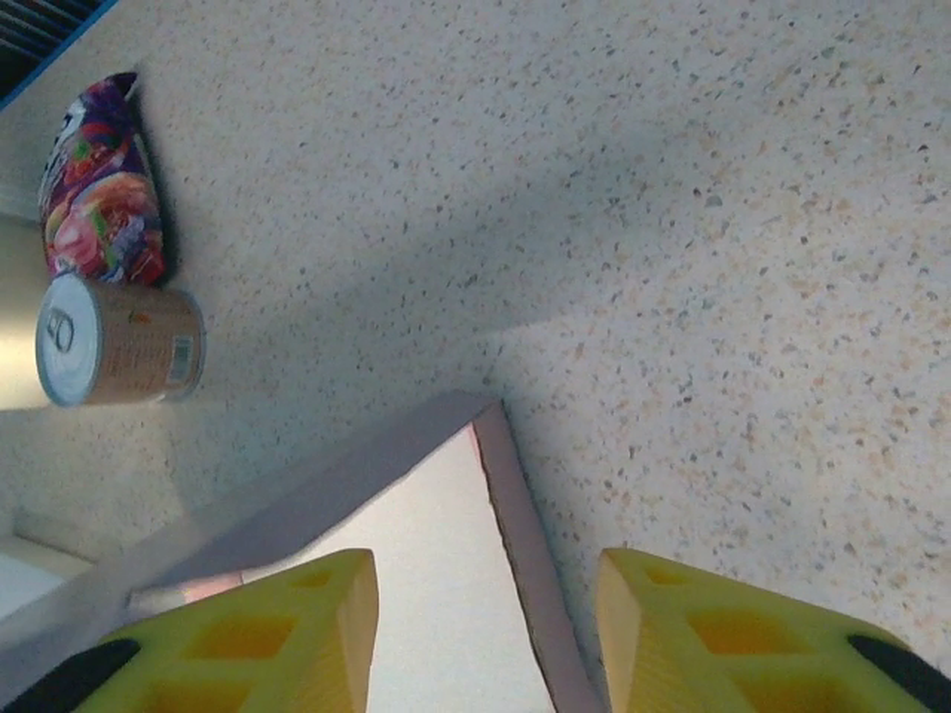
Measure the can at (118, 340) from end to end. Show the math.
True span ~ 9.7 cm
Opposite edges: (36, 340), (204, 340)
Span in the image = 204 - 36 = 168 px
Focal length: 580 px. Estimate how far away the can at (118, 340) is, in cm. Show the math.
Depth = focal length * true span / span in the image = 580 * 9.7 / 168 = 33.5 cm
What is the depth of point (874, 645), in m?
0.061
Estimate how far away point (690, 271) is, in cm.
20.4
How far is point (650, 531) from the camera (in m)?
0.208
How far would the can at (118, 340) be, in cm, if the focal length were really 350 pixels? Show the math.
Depth = focal length * true span / span in the image = 350 * 9.7 / 168 = 20.2 cm
